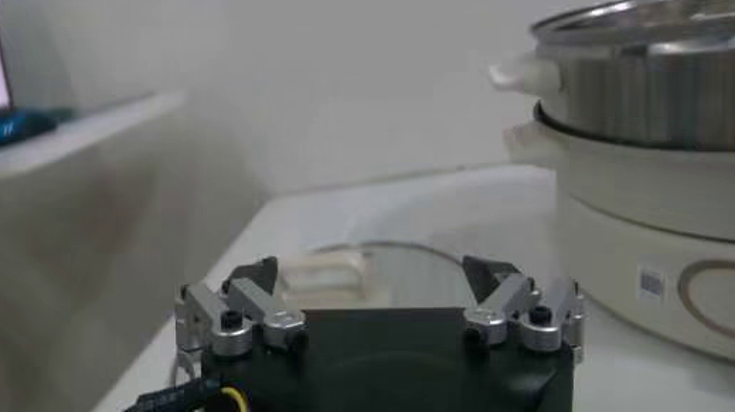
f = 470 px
Query: From the image, estimate how long the handle at x=527, y=74 really is. (in cm) Roughly is fine. Answer in a sentence.
Result: I'd guess 6 centimeters.
Query: Could you estimate how far the handle at x=527, y=74 is from the camera, in cm? Roughly is fine. Tell me briefly.
Result: Maybe 35 centimeters.
